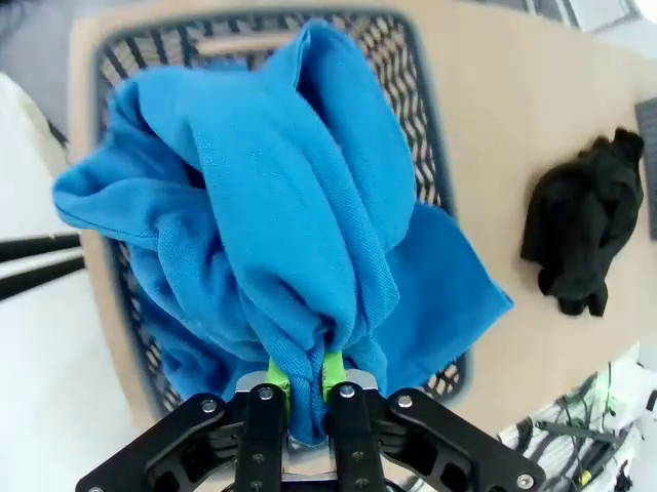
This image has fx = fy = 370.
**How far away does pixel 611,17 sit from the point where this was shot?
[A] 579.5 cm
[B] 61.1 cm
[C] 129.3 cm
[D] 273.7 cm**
C

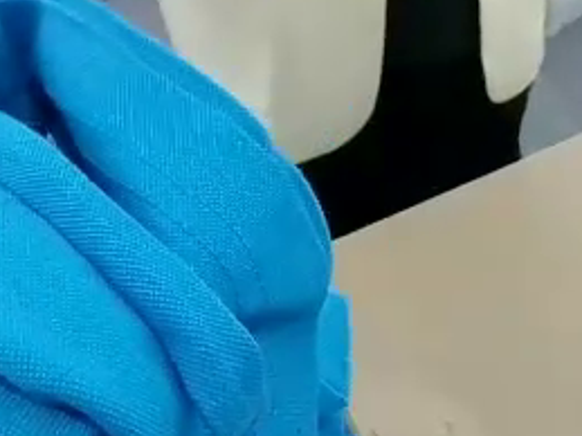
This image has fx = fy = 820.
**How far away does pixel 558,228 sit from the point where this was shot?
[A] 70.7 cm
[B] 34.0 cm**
A

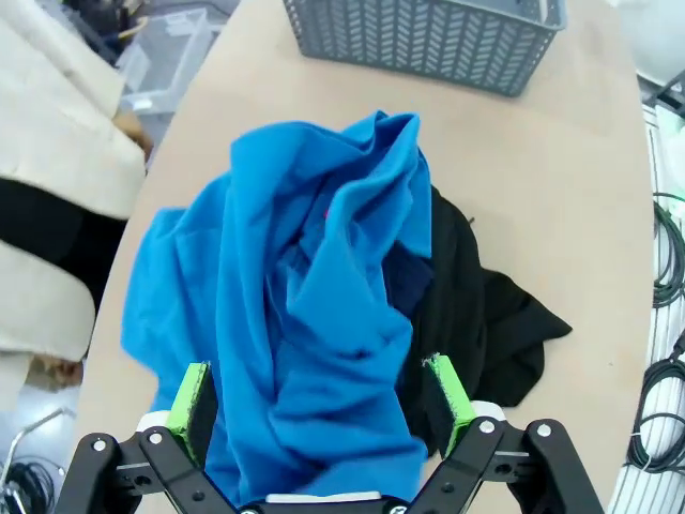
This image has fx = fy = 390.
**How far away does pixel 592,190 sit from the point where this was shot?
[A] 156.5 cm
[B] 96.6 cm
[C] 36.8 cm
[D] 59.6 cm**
C

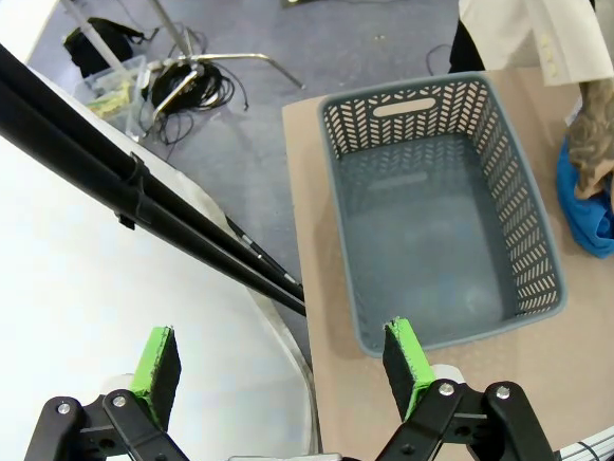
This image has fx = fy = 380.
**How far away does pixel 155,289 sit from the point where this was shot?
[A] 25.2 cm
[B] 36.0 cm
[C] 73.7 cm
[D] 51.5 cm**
C

